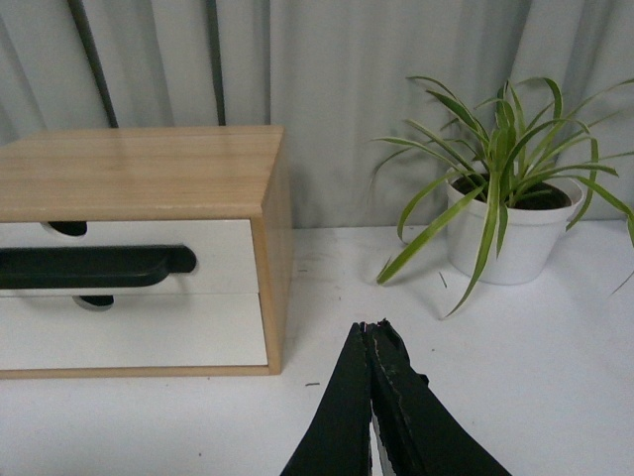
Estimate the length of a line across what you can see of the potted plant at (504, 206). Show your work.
True size ~ 28.4 cm
Edge pixels: (504, 84), (504, 283)
Apparent size = 283 - 84 = 199 px
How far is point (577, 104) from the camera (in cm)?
55.6
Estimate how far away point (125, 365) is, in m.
0.420
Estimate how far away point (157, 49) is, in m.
0.529
